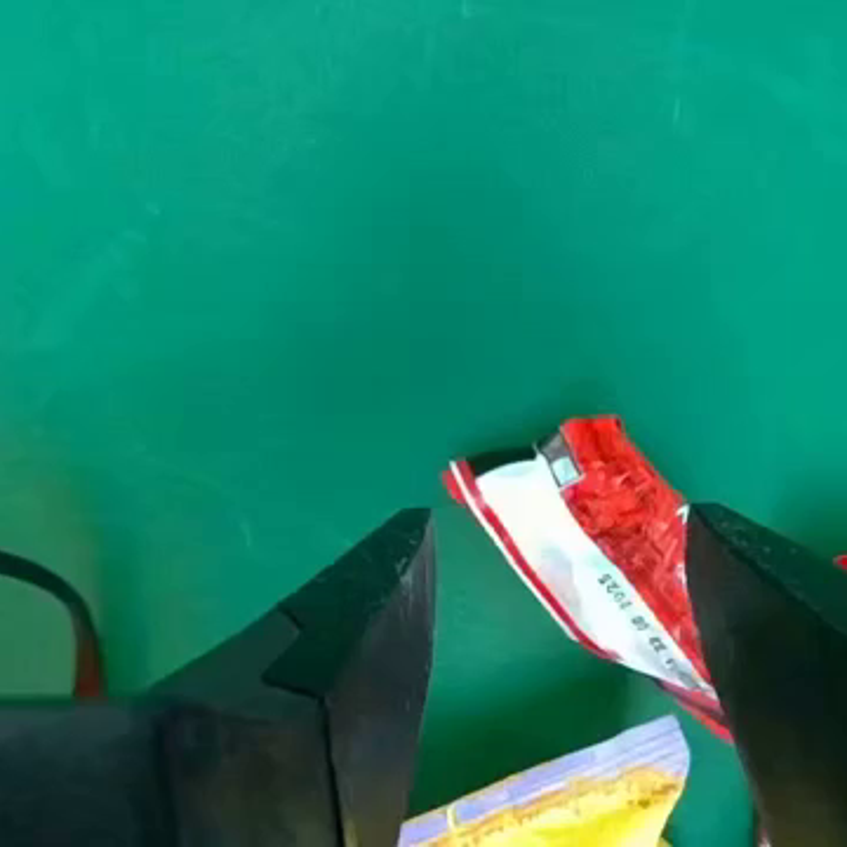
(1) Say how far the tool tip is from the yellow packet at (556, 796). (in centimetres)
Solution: 5.7 cm
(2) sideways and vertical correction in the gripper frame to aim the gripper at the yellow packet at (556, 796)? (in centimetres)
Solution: right 0.3 cm and down 5.6 cm
